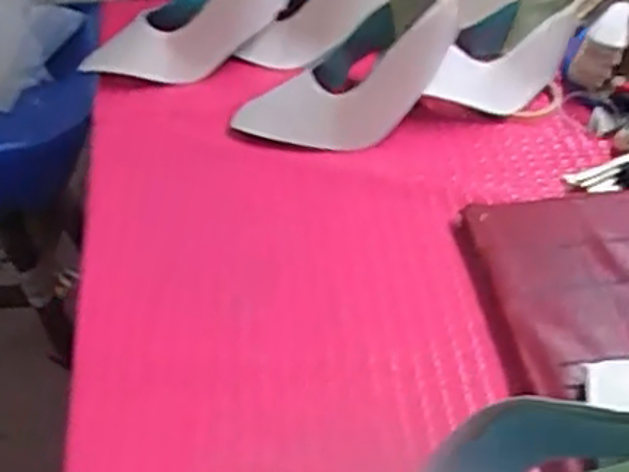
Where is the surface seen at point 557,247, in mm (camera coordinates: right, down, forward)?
(202, 10, 737)

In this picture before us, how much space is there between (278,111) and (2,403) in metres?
0.996

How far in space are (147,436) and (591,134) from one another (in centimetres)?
54.3

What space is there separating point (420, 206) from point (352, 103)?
129 mm

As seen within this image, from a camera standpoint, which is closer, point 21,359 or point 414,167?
point 414,167

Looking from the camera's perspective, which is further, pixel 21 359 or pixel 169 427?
pixel 21 359

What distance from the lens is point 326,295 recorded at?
0.751 metres

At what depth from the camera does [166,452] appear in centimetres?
66.8

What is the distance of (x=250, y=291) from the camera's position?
30.31 inches

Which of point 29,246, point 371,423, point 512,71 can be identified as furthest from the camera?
point 29,246

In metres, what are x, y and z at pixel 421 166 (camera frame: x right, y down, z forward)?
(0.108, -0.070, 0.893)

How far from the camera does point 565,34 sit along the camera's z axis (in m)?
0.948

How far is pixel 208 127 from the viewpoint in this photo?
938 mm

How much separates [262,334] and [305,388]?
66 mm

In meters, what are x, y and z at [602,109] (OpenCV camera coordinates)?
(0.300, -0.132, 0.918)

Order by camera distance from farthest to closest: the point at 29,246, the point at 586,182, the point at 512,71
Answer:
the point at 29,246, the point at 512,71, the point at 586,182

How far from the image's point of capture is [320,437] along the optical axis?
0.647 meters

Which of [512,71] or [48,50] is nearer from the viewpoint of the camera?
[512,71]

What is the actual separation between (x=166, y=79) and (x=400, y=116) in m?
0.288

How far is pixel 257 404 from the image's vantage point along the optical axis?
667 millimetres

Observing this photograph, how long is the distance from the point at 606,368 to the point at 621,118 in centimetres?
36.6

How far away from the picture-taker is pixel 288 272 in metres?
0.799

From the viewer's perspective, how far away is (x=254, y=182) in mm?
908
